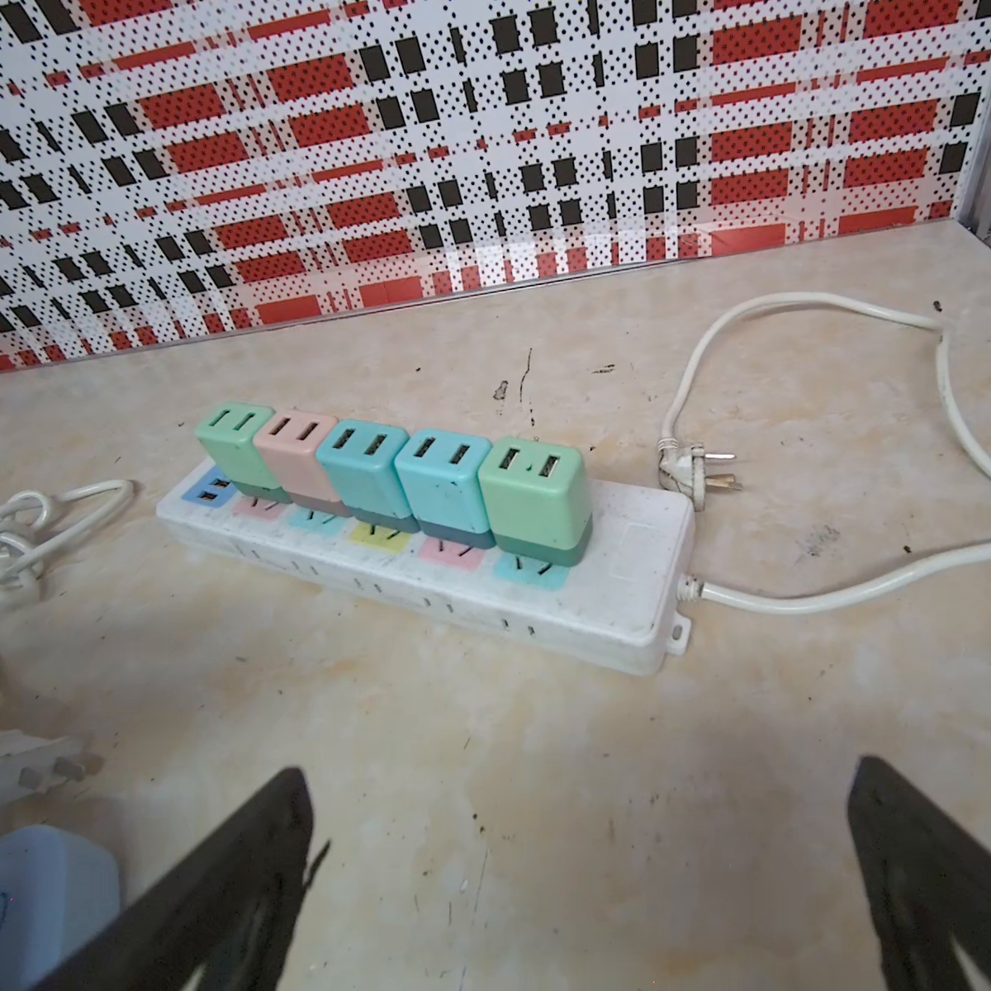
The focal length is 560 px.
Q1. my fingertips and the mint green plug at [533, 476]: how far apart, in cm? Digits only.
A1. 13.8

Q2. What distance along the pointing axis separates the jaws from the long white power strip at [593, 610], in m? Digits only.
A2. 0.121

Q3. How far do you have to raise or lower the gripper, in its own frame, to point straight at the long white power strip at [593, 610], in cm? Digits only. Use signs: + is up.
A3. -5.7

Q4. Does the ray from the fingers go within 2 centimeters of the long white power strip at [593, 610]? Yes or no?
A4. no

